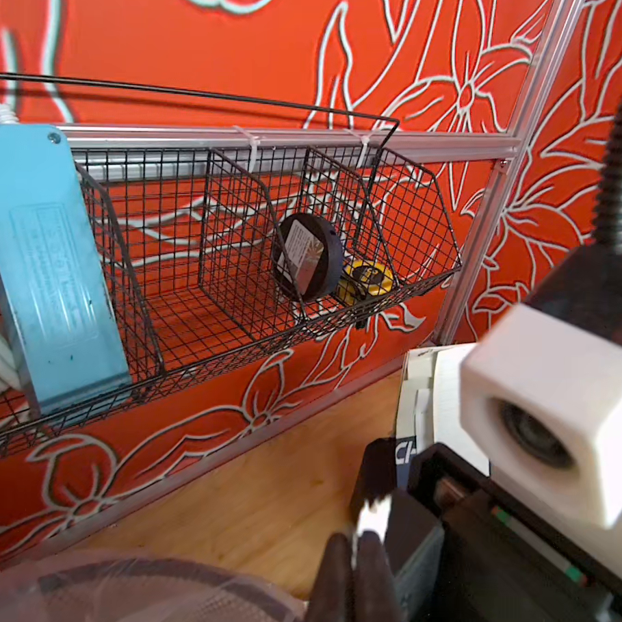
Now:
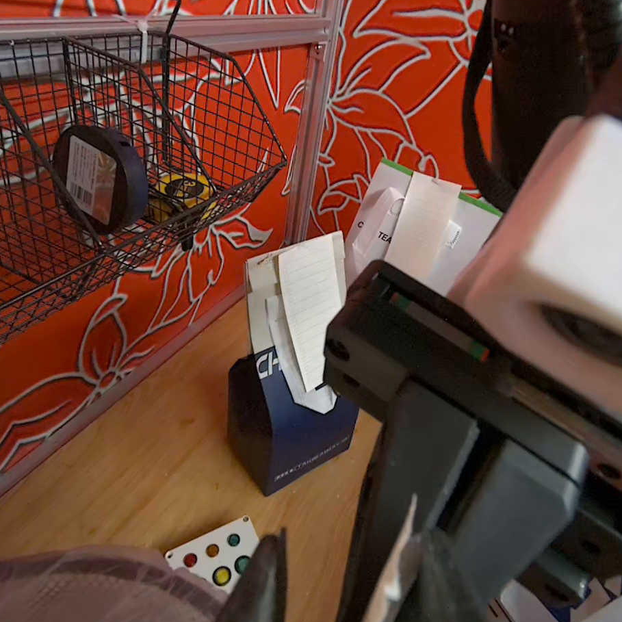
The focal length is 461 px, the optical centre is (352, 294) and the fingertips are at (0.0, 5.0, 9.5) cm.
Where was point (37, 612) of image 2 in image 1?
[199, 617]
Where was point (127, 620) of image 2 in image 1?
out of view
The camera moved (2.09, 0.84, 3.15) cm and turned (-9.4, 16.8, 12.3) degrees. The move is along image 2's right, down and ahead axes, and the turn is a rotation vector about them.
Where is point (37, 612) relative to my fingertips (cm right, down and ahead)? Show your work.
In image 1: (199, 617)
Lens distortion: small
Corrected for the turn = (199, 617) rotated by (9.4, -16.8, -12.3) degrees = (127, 585)
Parallax in x = 127 − 37 = 90 px
Pixels from centre = 127 − 352 = -225 px
Depth = (focal length × move right − pixels from centre × move ahead) ÷ parallax = (461 × 2.09 − (-225) × 3.15) ÷ 90 = (963.49 − (-708.75)) ÷ 90 = 1672.24 ÷ 90 = 18.6 cm
Right of the camera ≈ -12.8 cm
Down from the camera ≈ 12.1 cm
From the fingertips = (right, down, depth) − fingertips = (-12.8, 12.1, 18.6) − (0.0, 5.0, 9.5) = (-12.8, 7.1, 9.1) cm
Between the fingers? no
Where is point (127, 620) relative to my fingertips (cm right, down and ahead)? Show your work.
In image 1: out of view, so can't triangulate
Estimated depth ≈ 19.2 cm
Right of the camera ≈ -9.4 cm
Down from the camera ≈ 12.8 cm
From the fingertips = (right, down, depth) − fingertips = (-9.4, 12.8, 19.2) − (0.0, 5.0, 9.5) = (-9.4, 7.8, 9.7) cm
Between the fingers? no
